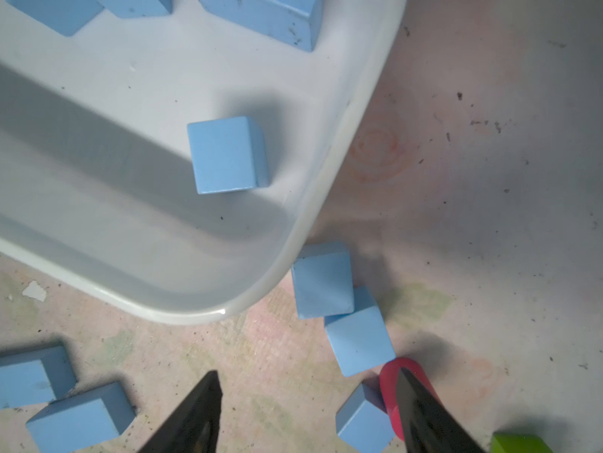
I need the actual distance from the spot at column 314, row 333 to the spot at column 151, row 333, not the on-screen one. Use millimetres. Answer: 109 millimetres.
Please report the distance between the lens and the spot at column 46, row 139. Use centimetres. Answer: 15 centimetres.
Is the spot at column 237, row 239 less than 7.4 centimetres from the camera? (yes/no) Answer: No.
